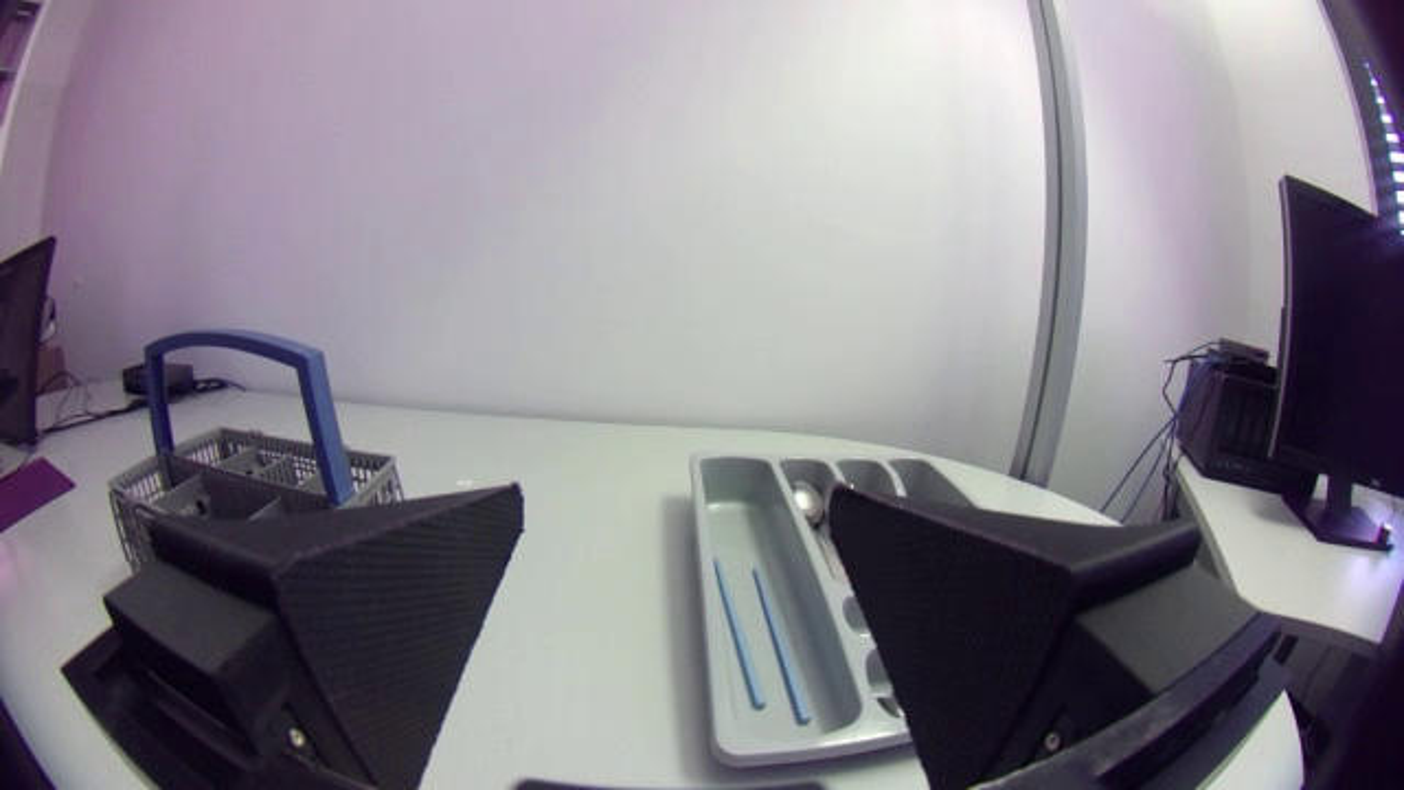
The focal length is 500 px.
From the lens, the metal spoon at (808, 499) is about 19.9 in away.
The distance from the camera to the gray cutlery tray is 11.2 in.
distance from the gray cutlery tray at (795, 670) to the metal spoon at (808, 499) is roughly 9.3 in
